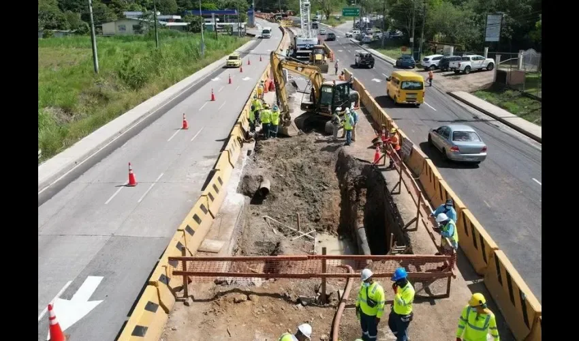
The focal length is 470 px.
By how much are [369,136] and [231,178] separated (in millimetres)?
8091

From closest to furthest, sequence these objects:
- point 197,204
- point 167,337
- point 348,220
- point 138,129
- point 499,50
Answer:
point 167,337, point 197,204, point 348,220, point 138,129, point 499,50

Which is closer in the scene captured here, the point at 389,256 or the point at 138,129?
the point at 389,256

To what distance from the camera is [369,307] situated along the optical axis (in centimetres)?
776

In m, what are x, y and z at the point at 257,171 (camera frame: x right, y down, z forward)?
(-1.29, 0.04, 18.98)

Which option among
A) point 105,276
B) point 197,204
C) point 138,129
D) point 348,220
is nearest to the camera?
point 105,276

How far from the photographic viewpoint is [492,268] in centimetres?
1009

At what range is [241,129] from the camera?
72.3ft

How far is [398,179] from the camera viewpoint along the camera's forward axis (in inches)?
655

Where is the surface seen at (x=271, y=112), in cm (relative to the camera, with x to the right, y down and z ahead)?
(-84, -268, 2173)

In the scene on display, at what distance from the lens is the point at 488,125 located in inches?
1060

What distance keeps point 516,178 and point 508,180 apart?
1.69ft

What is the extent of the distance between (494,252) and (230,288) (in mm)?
5810

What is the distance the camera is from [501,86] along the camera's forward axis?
36656 millimetres

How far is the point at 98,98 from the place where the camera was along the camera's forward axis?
115ft

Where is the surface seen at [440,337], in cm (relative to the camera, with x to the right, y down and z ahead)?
(283, 313, 877)

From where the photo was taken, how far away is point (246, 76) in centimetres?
4431

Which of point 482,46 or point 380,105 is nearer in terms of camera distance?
point 380,105

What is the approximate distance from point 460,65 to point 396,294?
135 feet

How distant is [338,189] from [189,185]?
6.16 metres

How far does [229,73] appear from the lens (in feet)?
152

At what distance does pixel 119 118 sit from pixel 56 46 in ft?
151

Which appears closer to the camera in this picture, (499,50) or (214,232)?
(214,232)
